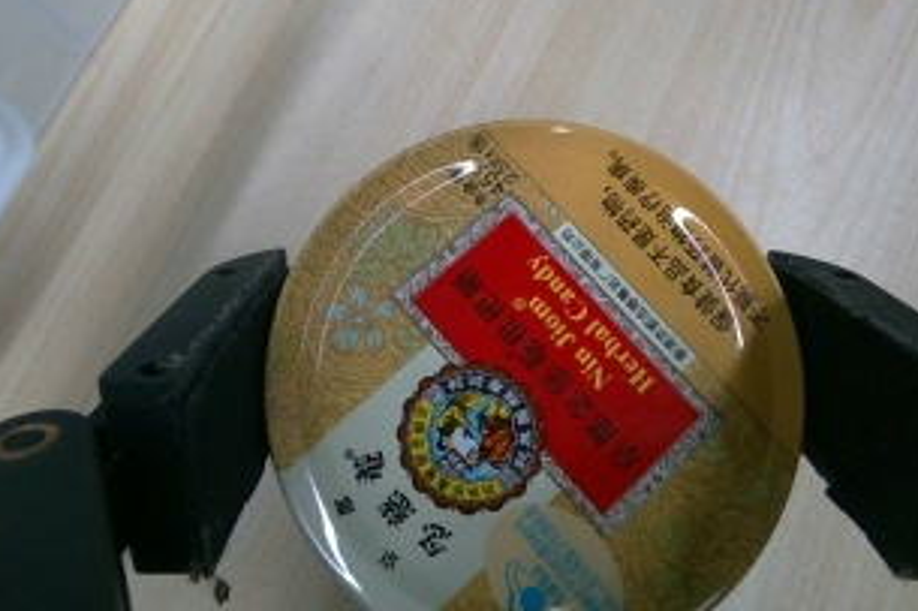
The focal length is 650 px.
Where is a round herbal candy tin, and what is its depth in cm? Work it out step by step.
Location: (534, 377)
Opposite edges: (269, 367), (799, 367)
Apparent size = 799 - 269 = 530 px
Physical size ~ 6.6 cm
Depth = focal length * physical size / apparent size = 650 * 6.6 / 530 = 8.1 cm
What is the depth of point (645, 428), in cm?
7.8
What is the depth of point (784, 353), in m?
0.081
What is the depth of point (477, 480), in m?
0.078
